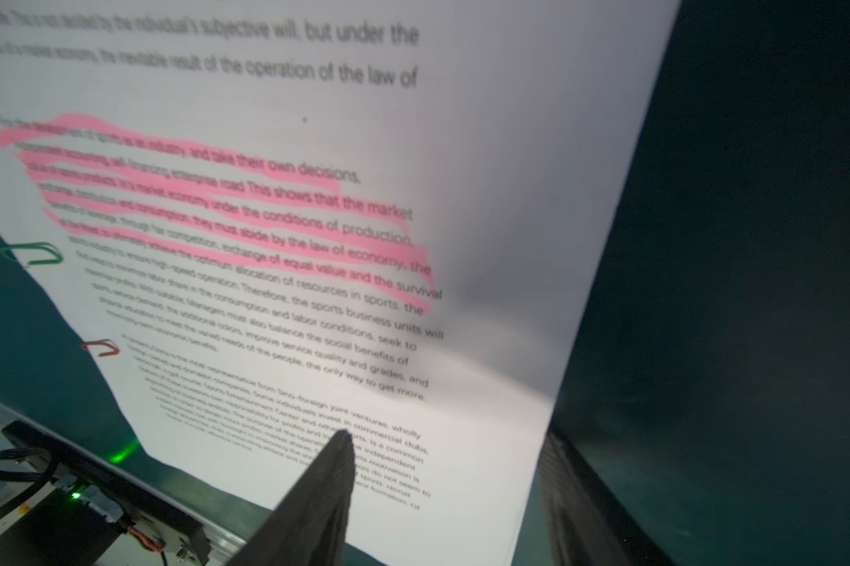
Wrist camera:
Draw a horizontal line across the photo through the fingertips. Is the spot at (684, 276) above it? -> yes
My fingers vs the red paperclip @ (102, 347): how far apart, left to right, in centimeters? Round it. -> left 16cm
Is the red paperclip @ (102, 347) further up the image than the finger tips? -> yes
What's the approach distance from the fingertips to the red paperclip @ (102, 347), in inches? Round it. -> 2in
